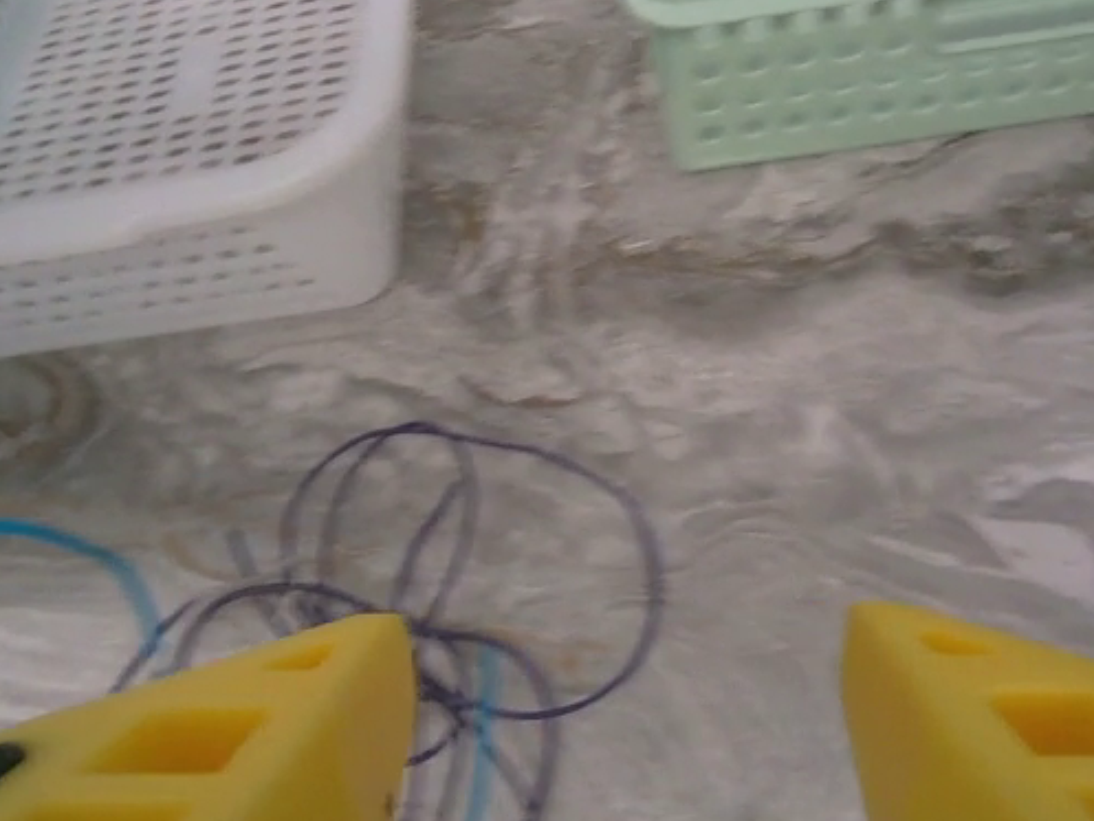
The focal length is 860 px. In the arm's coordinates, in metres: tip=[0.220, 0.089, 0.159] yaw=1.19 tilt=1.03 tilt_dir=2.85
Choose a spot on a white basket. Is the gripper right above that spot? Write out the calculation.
White basket: at (155, 84)
Going straight down, the gripper lands at: (713, 781)
Offset right in the image ≈ -0.222 m
Offset up in the image ≈ 0.273 m
Image right, in the arm's axes = (cos(yaw), sin(yaw)) = (cos(1.19), sin(1.19)) = (0.372, 0.928)
Image up, in the arm's axes = (-sin(yaw), cos(yaw)) = (-0.928, 0.372)
Move = offset right × image right + offset up × image up = -0.222 × (0.372, 0.928) + 0.273 × (-0.928, 0.372) = (-0.336, -0.104) m
New position = tip + move = (0.220, 0.089) + (-0.336, -0.104) = (-0.116, -0.015) m
Distance to move = √((-0.336)² + (-0.104)²) = 0.352 m
Lined up (within 0.02 m)? 0.352 ≥ 0.02, so no
